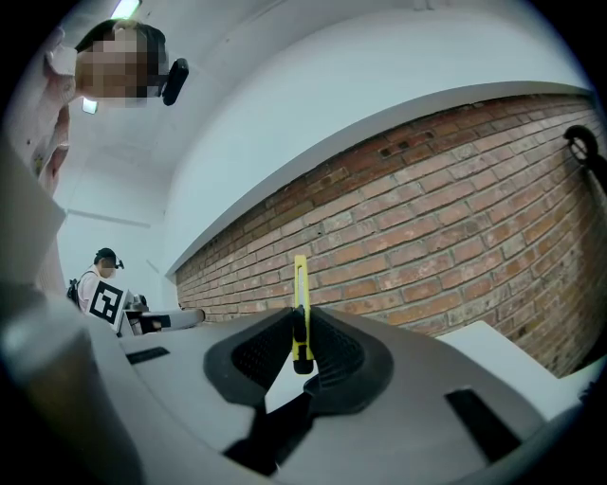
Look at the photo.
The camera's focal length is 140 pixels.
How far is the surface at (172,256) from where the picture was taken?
~112 centimeters

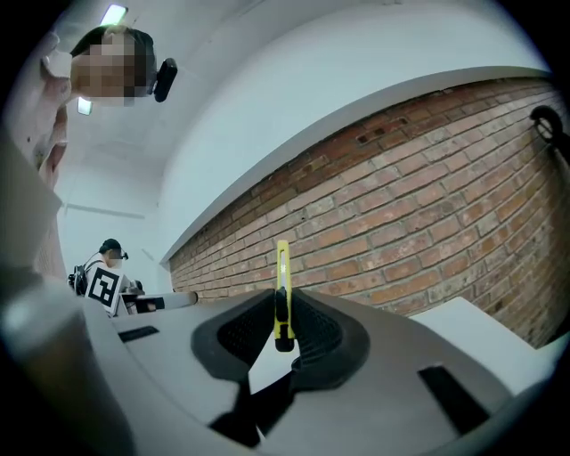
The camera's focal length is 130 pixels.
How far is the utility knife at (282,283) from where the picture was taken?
~11 centimeters

